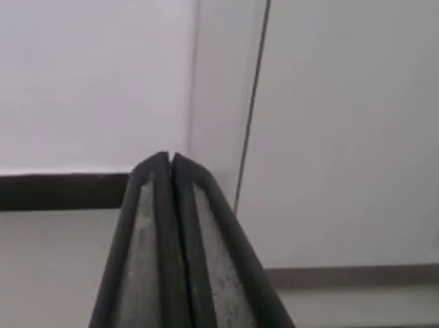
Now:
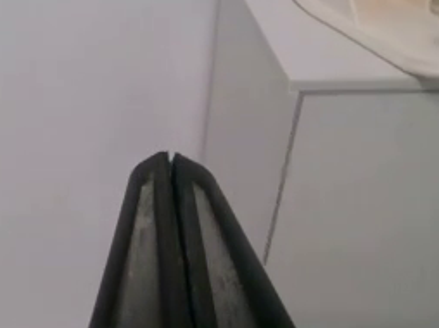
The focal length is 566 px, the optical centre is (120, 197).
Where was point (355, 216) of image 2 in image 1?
out of view
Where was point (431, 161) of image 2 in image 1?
out of view
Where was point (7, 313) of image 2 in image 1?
out of view
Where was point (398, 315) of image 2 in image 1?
out of view
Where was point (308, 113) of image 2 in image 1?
out of view
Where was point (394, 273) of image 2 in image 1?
out of view
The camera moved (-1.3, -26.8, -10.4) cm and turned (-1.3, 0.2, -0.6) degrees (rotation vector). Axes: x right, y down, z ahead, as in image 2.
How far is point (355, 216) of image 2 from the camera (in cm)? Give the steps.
Match in image 1: out of view, so can't triangulate
Depth by eye ≈ 38.2 cm
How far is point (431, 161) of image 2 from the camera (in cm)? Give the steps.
Match in image 1: out of view, so can't triangulate
Depth by eye ≈ 35.5 cm
